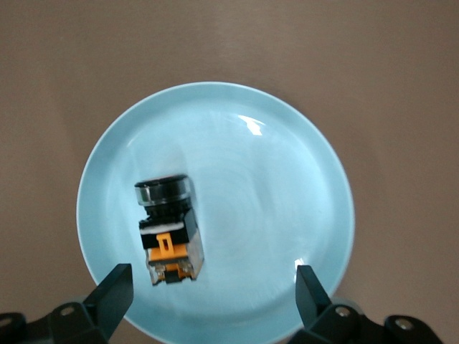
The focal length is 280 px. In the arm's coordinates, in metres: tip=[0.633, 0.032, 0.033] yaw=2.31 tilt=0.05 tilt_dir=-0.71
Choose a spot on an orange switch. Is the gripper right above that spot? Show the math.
Orange switch: pixel (168, 228)
Going straight down, the gripper lands at: (220, 254)
Error right in the picture ≈ -0.028 m
Error up in the picture ≈ 0.028 m
Picture right, in the arm's axes = (cos(yaw), sin(yaw)) = (cos(2.31), sin(2.31)) = (-0.674, 0.739)
Picture up, in the arm's axes = (-sin(yaw), cos(yaw)) = (-0.739, -0.674)
Move = error right × picture right + error up × picture up = -0.028 × (-0.674, 0.739) + 0.028 × (-0.739, -0.674) = (-0.002, -0.040) m
New position = tip + move = (0.633, 0.032) + (-0.002, -0.040) = (0.631, -0.008) m
Distance to move = √((-0.002)² + (-0.040)²) = 0.040 m
Lined up (within 0.02 m)? 0.040 ≥ 0.02, so no
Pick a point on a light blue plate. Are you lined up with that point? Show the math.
Light blue plate: pixel (287, 178)
Going straight down, the gripper lands at: (220, 254)
Error right in the picture ≈ 0.048 m
Error up in the picture ≈ 0.055 m
Picture right, in the arm's axes = (cos(yaw), sin(yaw)) = (cos(2.31), sin(2.31)) = (-0.674, 0.739)
Picture up, in the arm's axes = (-sin(yaw), cos(yaw)) = (-0.739, -0.674)
Move = error right × picture right + error up × picture up = 0.048 × (-0.674, 0.739) + 0.055 × (-0.739, -0.674) = (-0.073, -0.002) m
New position = tip + move = (0.633, 0.032) + (-0.073, -0.002) = (0.560, 0.030) m
Distance to move = √((-0.073)² + (-0.002)²) = 0.073 m
Lined up (within 0.02 m)? 0.073 ≥ 0.02, so no
